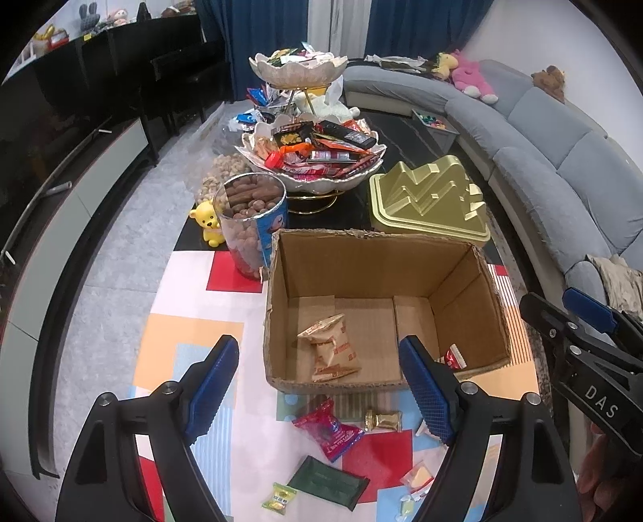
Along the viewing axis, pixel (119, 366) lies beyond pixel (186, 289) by 26.7 centimeters.
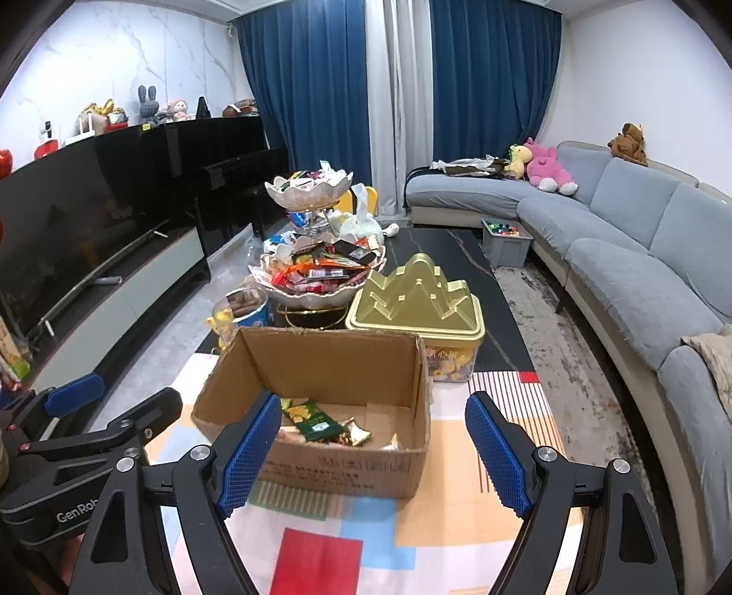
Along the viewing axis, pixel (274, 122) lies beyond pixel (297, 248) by 162.0 centimeters.
